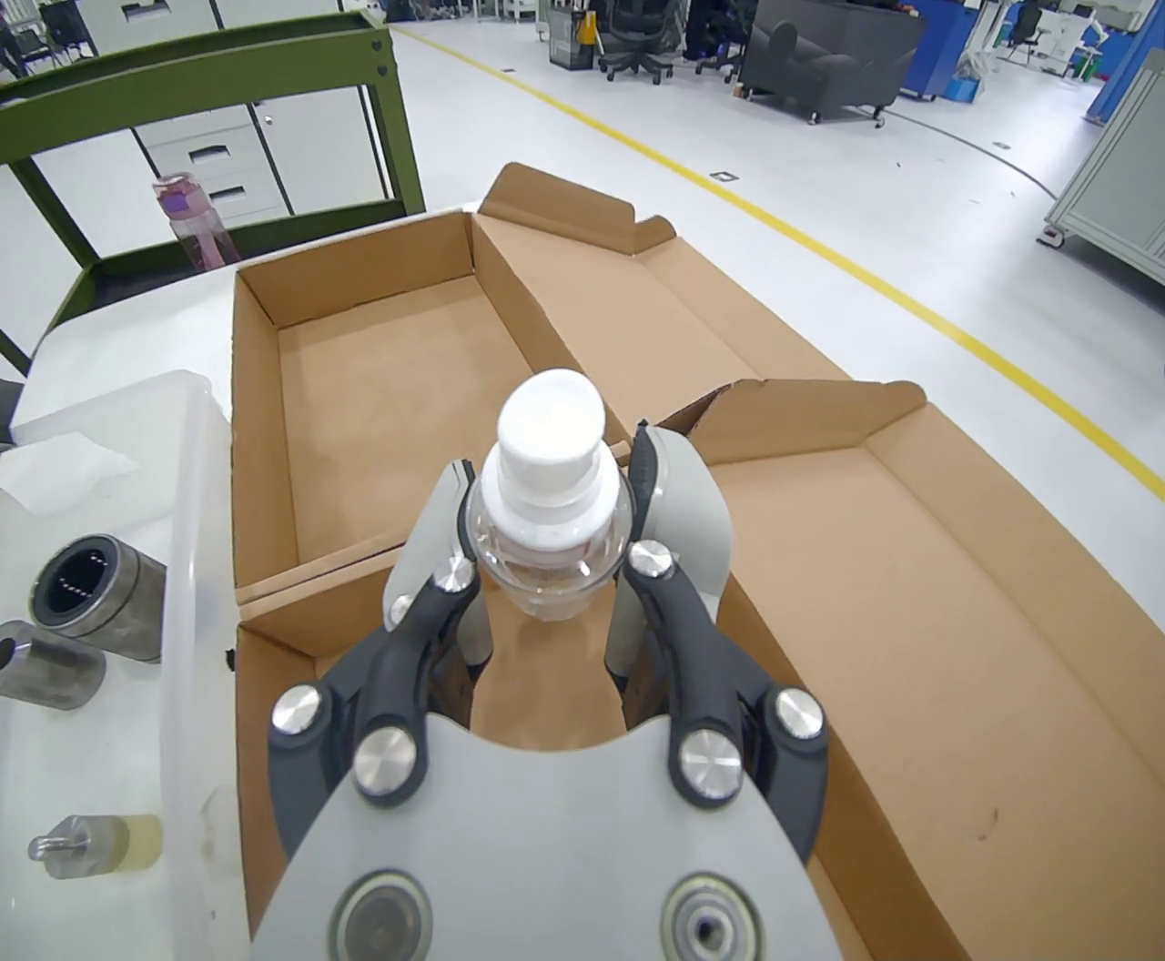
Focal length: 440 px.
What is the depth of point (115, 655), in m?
0.248
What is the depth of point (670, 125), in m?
2.654
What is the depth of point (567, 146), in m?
2.374
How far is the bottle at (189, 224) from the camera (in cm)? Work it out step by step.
Actual span ≈ 7.2 cm
Edges: (175, 232), (215, 211)
Apparent span = √((215 - 175)² + (232 - 211)²) = 45 px
Distance from the camera = focal length × actual span / apparent span = 440 × 7.2 / 45 = 70.4 cm
